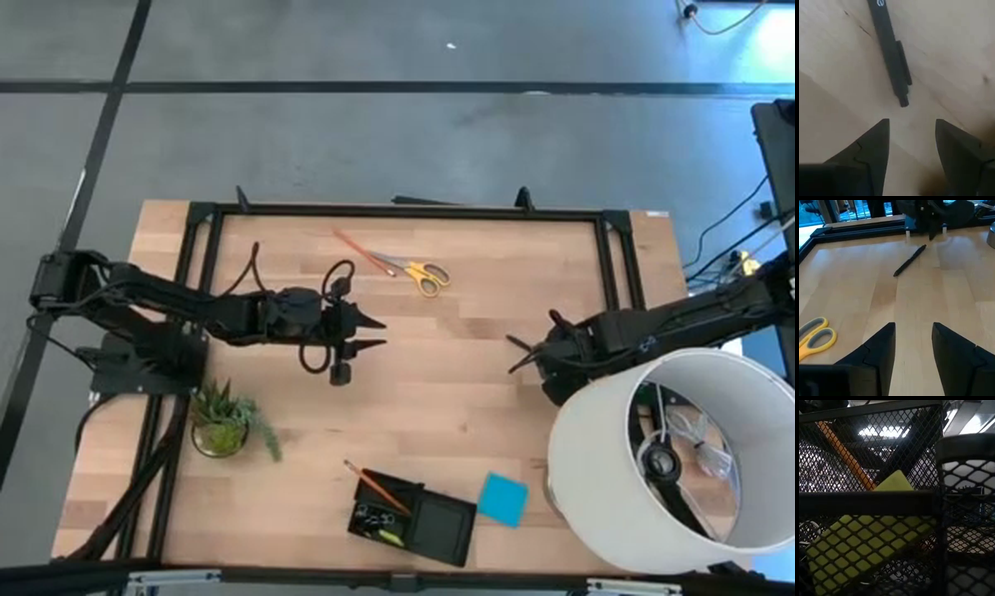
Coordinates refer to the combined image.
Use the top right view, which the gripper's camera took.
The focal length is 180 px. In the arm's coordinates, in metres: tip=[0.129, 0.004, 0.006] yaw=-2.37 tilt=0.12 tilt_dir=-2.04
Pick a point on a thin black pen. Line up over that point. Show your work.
Thin black pen: pixel (890, 51)
Where the gripper would land: (911, 113)
Offset right in the image ≈ -0.015 m
Offset up in the image ≈ 0.045 m
Image right, in the arm's axes = (cos(yaw), sin(yaw)) = (cos(-2.37), sin(-2.37)) = (-0.717, -0.697)
Image up, in the arm's axes = (-sin(yaw), cos(yaw)) = (0.697, -0.717)
Move = offset right × image right + offset up × image up = -0.015 × (-0.717, -0.697) + 0.045 × (0.697, -0.717) = (0.042, -0.022) m
Target = tip + move = (0.129, 0.004) + (0.042, -0.022) = (0.171, -0.018) m
Distance to move = √(0.042² + (-0.022)²) = 0.047 m
Lined up before the move (within 0.02 m)? 0.047 ≥ 0.02, so no
